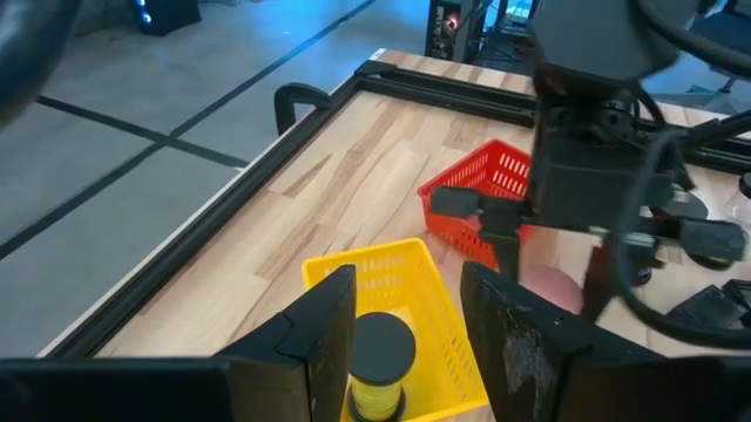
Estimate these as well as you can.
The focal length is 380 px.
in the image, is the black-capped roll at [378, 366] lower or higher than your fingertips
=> The black-capped roll at [378, 366] is lower in the image.
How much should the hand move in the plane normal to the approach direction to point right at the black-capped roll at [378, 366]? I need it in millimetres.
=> You'd move 10 mm to the left and 105 mm down.
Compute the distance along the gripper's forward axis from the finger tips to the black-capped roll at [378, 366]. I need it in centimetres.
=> 8.3 cm from the fingertips.
